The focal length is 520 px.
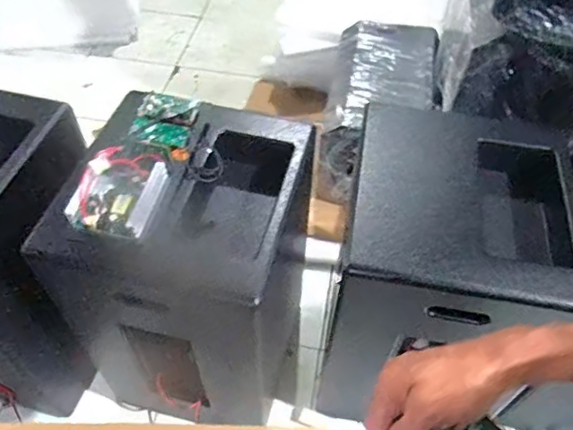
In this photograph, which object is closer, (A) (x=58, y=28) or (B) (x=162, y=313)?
(B) (x=162, y=313)

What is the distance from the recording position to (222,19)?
233.7 cm

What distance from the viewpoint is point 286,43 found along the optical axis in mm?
2021

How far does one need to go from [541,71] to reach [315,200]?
785mm

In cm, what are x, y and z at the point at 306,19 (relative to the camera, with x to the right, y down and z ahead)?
(7.9, -77.6, 207.5)

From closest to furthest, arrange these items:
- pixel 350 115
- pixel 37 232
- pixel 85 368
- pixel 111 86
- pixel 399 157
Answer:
pixel 37 232, pixel 399 157, pixel 85 368, pixel 350 115, pixel 111 86

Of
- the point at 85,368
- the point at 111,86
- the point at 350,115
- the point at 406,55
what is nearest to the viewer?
the point at 85,368

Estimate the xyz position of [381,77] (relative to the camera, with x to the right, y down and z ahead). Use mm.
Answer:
(302, -437, 1657)

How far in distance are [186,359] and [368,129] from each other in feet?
1.89

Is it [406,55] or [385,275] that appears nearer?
[385,275]

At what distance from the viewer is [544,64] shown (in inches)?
47.82

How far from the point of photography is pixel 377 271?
2.767 feet

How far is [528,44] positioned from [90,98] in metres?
1.60

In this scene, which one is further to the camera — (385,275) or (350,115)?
(350,115)

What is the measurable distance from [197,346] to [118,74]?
1.47 m

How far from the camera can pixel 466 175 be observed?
946 mm

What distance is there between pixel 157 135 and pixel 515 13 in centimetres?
81.9

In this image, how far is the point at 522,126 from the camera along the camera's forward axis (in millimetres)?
1336

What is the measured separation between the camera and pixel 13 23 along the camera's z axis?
2198 millimetres

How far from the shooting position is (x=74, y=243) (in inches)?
32.54

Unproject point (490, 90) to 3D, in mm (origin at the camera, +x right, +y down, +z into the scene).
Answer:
(516, -313, 1312)

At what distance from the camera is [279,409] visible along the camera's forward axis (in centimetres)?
134.4

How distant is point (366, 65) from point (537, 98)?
597 mm
